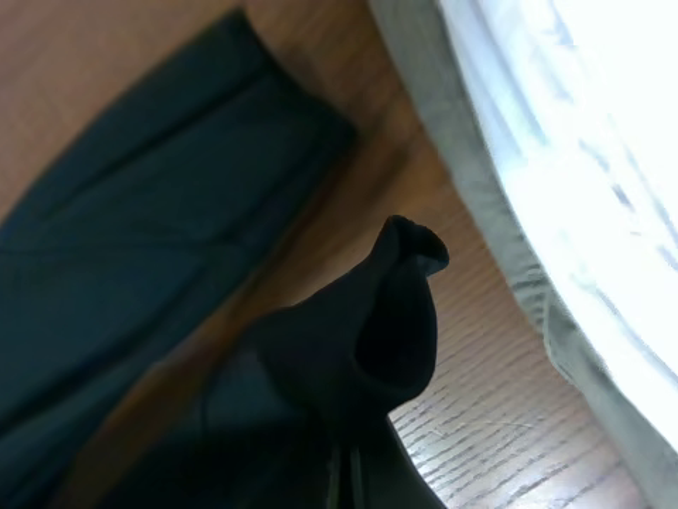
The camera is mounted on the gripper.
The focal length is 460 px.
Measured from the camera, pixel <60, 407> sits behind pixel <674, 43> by 9.7 cm.
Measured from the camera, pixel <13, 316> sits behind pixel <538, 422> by 5.6 cm.
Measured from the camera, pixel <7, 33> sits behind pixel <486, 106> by 6.7 cm.
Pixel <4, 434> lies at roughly 27.8 cm from the camera.
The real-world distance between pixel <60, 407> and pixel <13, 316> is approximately 6.1 cm.
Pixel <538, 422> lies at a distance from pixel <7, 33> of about 35.3 cm.
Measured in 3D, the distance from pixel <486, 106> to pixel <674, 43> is 7.2 cm.
